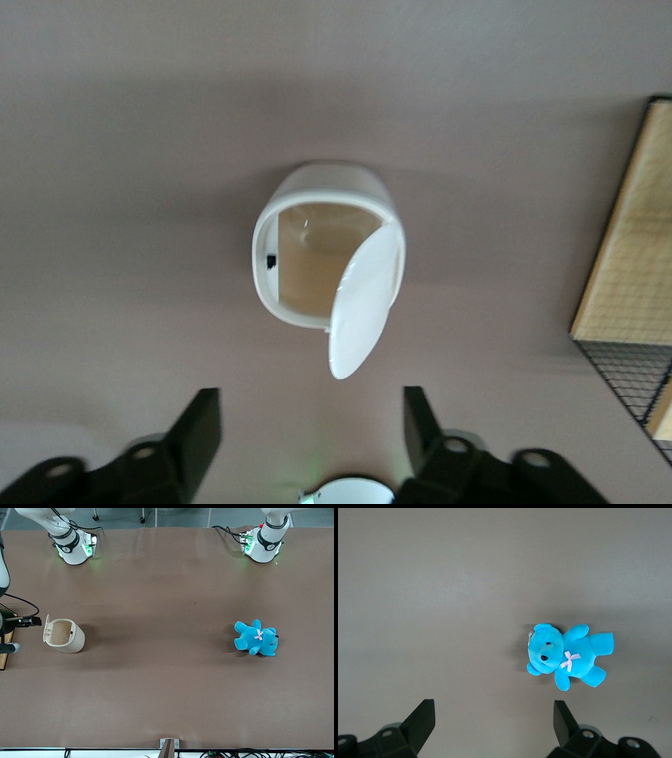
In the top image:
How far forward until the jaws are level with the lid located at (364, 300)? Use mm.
Approximately 170 millimetres

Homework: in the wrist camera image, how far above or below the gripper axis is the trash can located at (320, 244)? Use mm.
Up 19 millimetres

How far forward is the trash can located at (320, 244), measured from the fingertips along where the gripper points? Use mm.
Approximately 341 millimetres

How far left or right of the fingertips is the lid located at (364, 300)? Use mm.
Right 28 millimetres

